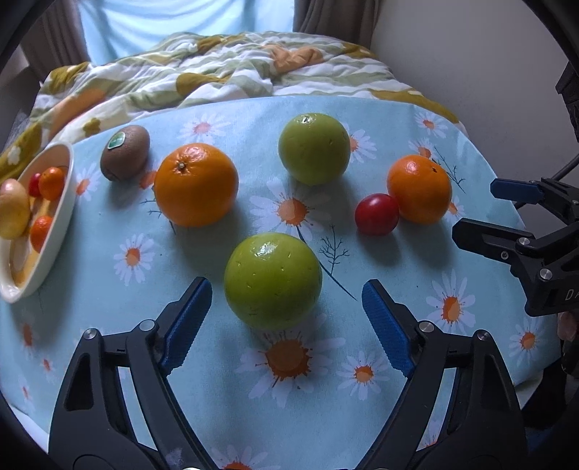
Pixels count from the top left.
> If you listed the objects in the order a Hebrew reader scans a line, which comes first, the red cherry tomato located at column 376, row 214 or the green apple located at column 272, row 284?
The red cherry tomato.
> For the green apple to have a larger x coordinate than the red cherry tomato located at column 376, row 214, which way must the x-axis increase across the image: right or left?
Left.
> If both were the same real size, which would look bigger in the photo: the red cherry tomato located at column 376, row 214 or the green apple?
The green apple.
